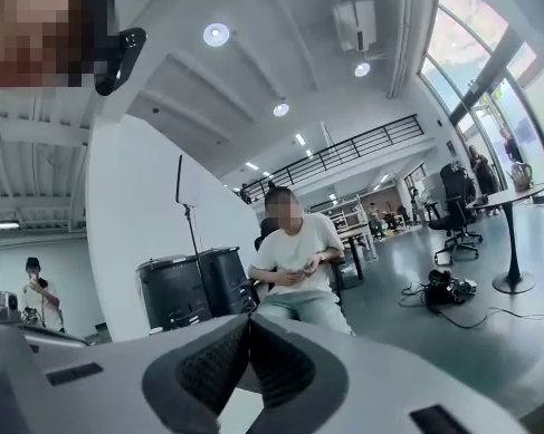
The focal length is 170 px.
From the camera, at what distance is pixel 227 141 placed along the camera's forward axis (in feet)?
22.768

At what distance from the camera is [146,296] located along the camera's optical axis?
1.128 m

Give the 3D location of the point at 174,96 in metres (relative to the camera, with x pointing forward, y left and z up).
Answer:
(4.170, 2.853, 3.835)

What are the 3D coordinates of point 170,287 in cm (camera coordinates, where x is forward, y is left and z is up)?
(123.8, 88.6, -61.3)

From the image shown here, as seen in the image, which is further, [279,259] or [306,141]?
[306,141]

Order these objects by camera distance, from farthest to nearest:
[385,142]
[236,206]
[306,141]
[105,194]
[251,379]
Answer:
1. [306,141]
2. [385,142]
3. [236,206]
4. [105,194]
5. [251,379]

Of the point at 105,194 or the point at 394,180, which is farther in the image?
the point at 394,180

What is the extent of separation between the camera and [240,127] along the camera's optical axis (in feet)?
21.808

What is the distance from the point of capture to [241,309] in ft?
6.476

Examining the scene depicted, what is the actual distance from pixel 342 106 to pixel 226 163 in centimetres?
526.4

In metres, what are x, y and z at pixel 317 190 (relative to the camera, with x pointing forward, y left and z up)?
(6.299, -1.711, 1.007)

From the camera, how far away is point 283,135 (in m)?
6.564

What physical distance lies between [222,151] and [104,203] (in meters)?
6.952

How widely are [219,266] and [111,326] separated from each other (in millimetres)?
1394

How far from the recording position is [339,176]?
572.7 cm

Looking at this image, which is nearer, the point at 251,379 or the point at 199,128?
the point at 251,379

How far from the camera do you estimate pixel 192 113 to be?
4.989 metres

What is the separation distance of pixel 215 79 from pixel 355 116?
4.851 meters

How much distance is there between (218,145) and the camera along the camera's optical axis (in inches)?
276.47

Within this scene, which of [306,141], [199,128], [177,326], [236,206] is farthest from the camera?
[306,141]

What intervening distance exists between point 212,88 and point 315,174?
4.497m

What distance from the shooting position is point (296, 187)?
20.658ft

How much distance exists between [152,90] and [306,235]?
580.3 cm
